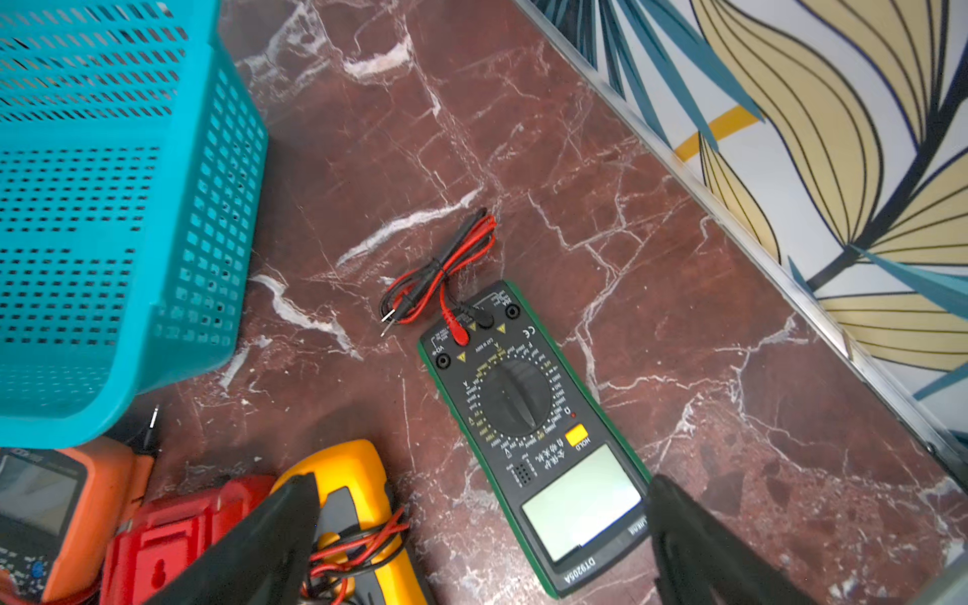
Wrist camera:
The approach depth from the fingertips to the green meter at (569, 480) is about 76 mm.
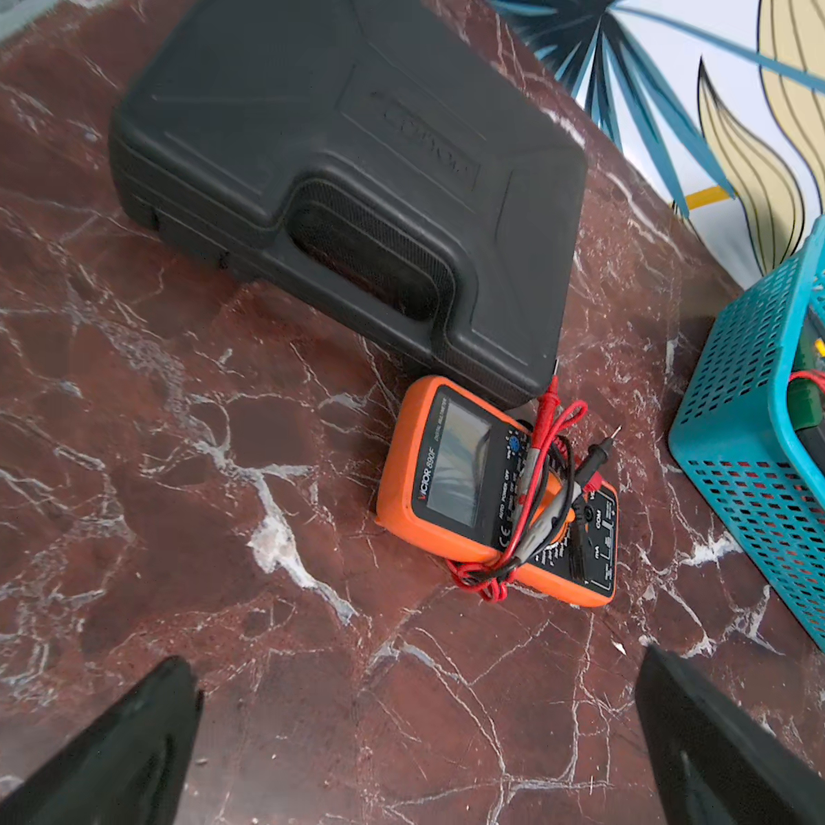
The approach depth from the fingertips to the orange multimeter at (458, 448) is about 144 mm.
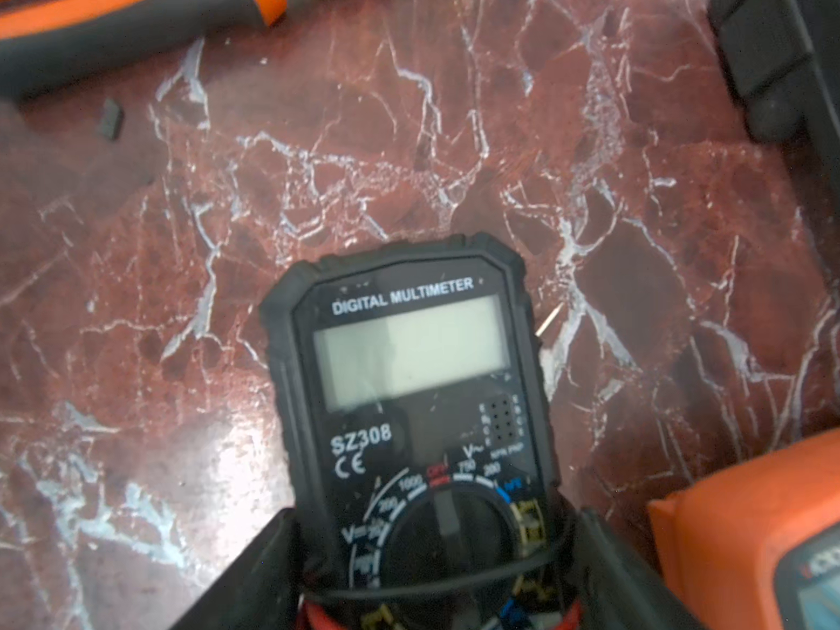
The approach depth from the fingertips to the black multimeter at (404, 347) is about 12 mm.
